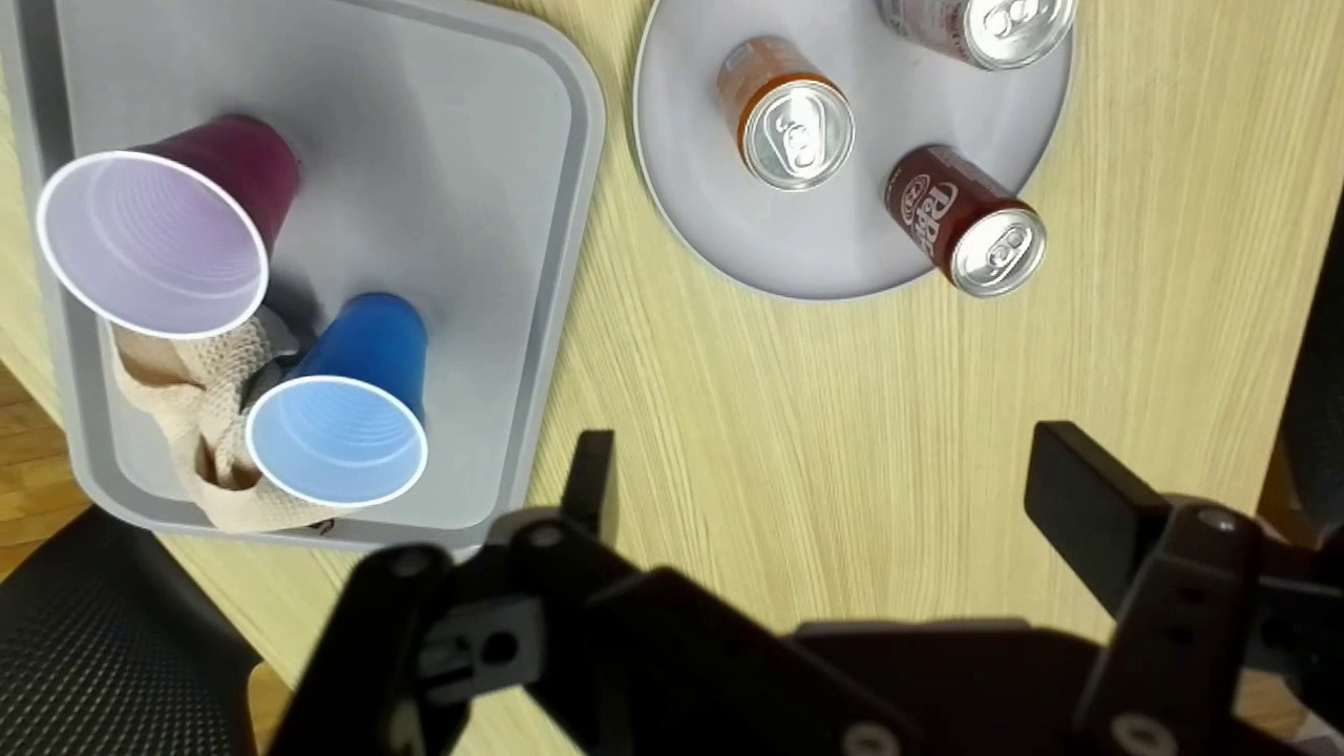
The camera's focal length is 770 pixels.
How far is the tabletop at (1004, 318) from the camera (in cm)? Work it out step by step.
Physical span ≈ 57.2 cm
Edge pixels: (568, 318), (1304, 318)
Span in the image = 1304 − 568 = 736 px
Depth = focal length × physical span / span in the image = 770 × 57.2 / 736 = 59.8 cm
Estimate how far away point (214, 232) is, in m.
0.43
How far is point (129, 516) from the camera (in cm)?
55.3
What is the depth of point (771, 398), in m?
0.59
